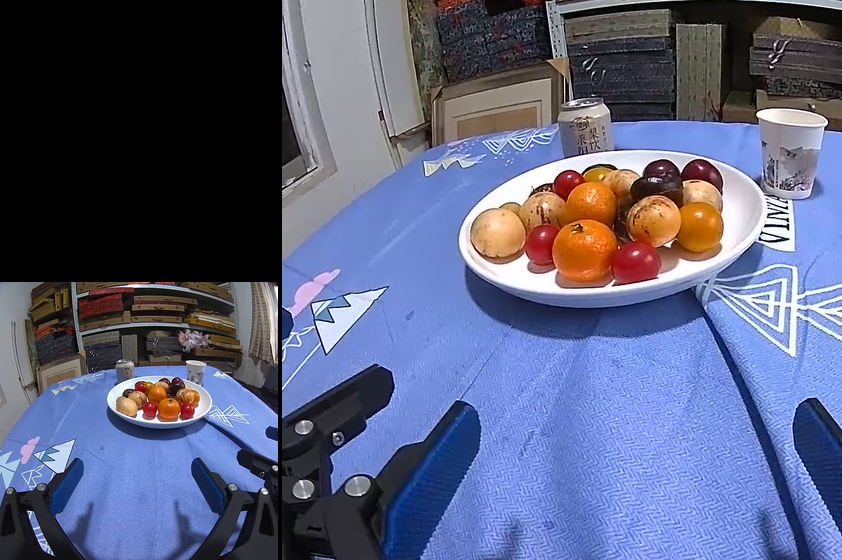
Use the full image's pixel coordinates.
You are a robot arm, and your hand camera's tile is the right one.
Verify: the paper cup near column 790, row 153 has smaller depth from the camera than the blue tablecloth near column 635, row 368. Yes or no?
No.
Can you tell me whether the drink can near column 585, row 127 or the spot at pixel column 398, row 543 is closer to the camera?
The spot at pixel column 398, row 543.
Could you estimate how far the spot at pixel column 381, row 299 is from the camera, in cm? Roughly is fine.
34 centimeters.
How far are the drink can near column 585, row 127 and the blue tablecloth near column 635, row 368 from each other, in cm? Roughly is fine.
32 centimeters.
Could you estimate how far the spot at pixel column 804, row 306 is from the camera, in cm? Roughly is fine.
22 centimeters.
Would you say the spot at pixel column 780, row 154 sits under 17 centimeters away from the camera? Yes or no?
No.
